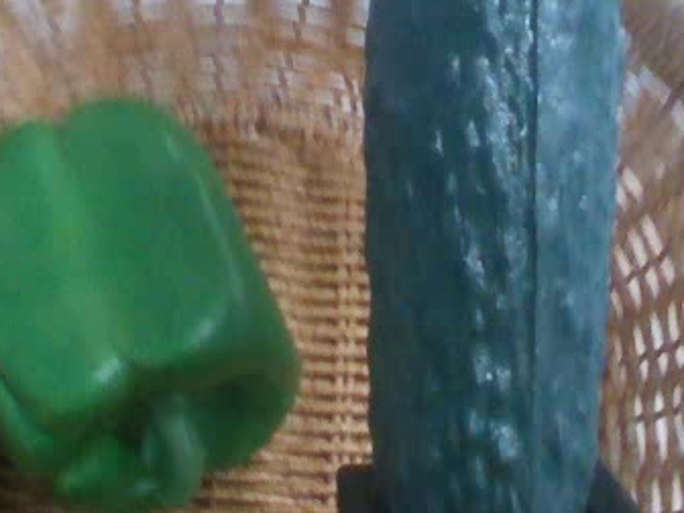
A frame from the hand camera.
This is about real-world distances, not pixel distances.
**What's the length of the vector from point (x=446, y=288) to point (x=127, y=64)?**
Approximately 20.0 cm.

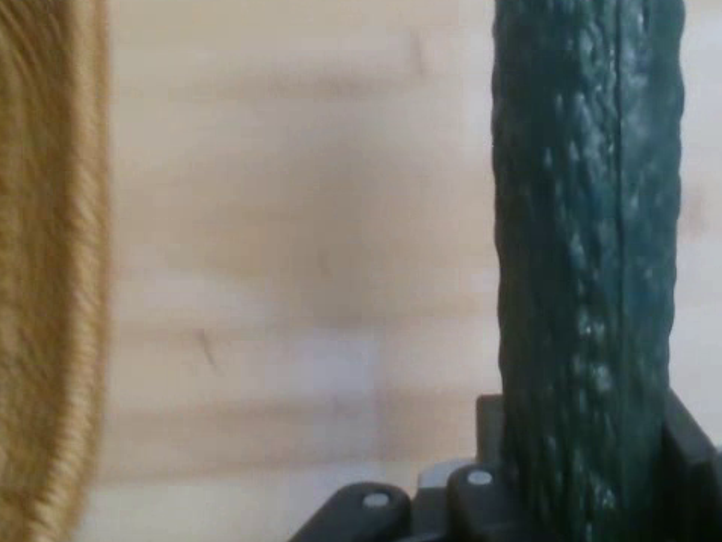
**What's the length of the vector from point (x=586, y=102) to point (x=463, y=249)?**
Approximately 17.4 cm.

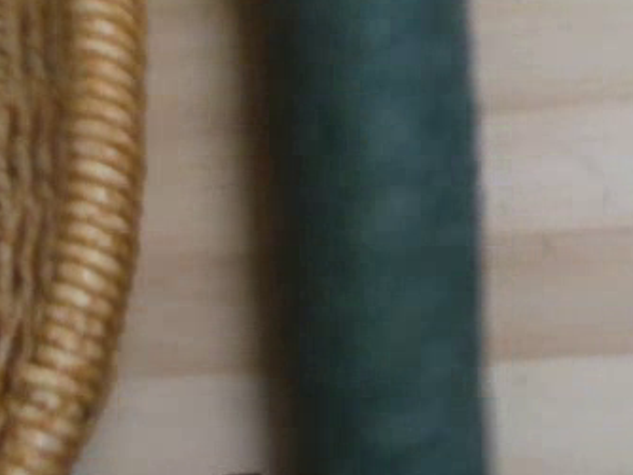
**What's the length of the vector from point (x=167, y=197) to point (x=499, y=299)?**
Approximately 6.6 cm.

